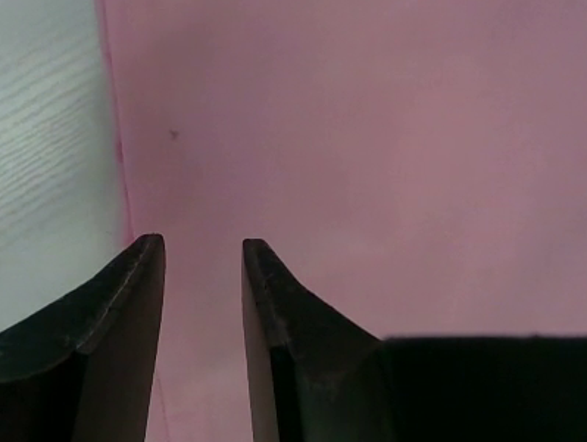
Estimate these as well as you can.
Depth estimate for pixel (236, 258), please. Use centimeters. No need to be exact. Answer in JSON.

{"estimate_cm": 22}

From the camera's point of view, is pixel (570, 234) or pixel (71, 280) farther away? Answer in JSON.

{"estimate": "pixel (570, 234)"}

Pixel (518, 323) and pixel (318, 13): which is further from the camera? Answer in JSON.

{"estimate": "pixel (518, 323)"}

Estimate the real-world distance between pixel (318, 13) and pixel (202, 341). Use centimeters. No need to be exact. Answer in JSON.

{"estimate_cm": 13}

